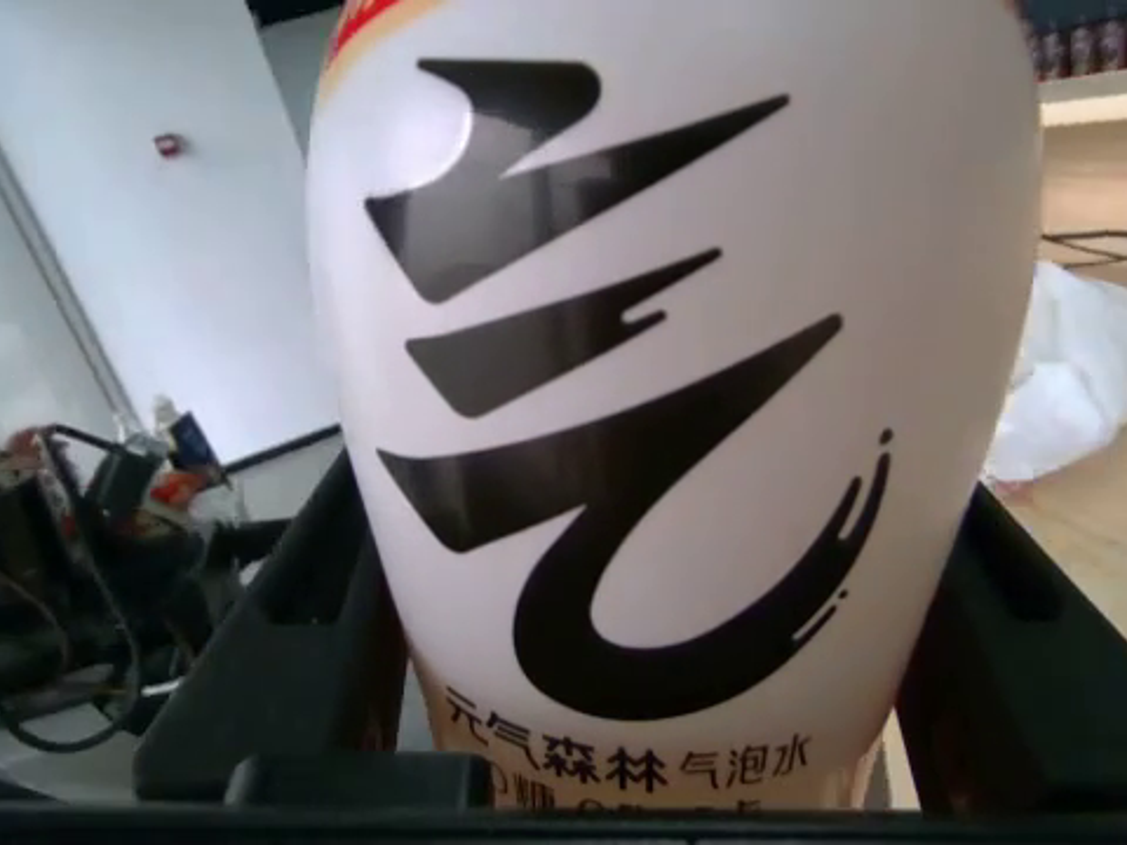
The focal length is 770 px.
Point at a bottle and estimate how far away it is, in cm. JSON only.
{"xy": [672, 376], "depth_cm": 6.0}
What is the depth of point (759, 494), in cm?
6.4
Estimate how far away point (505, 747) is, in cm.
8.1
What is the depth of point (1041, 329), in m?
0.521
